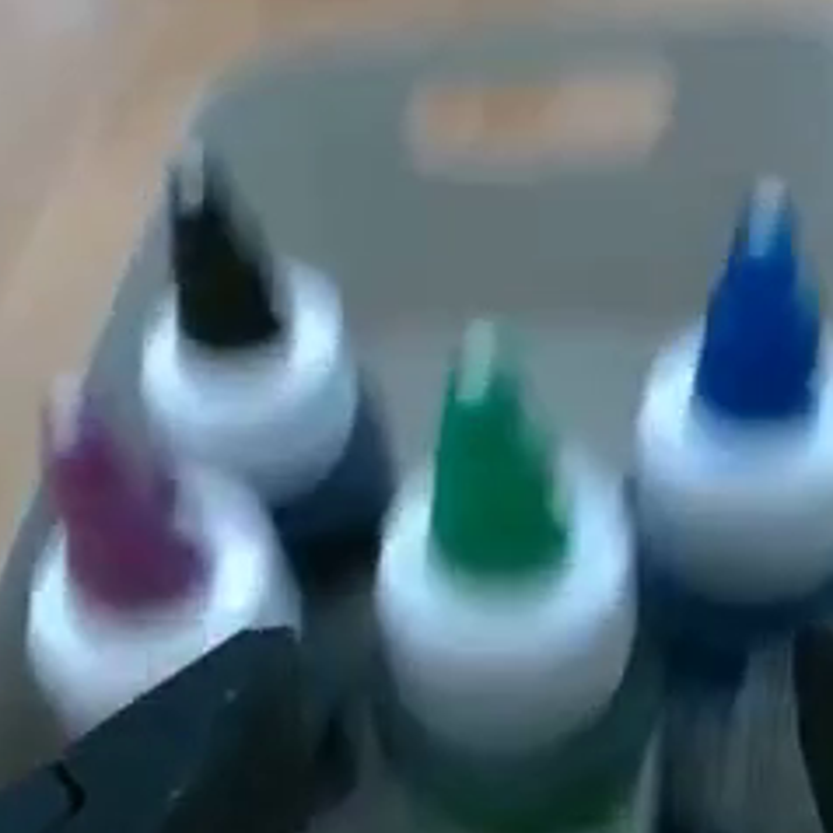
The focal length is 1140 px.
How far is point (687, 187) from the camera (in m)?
0.262
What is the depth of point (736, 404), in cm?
13.6
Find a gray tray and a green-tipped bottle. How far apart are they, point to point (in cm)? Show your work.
Gray tray: at (572, 243), depth ~ 27.6 cm
Green-tipped bottle: at (502, 512), depth ~ 12.0 cm
Gap in the image plane ~ 6.3 cm
Depth gap = 27.6 - 12.0 = 15.6 cm
Total distance = sqrt(gap in the image plane**2 + depth gap**2) = sqrt(6.3**2 + 15.6**2) = 16.8 cm
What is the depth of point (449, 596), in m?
0.124
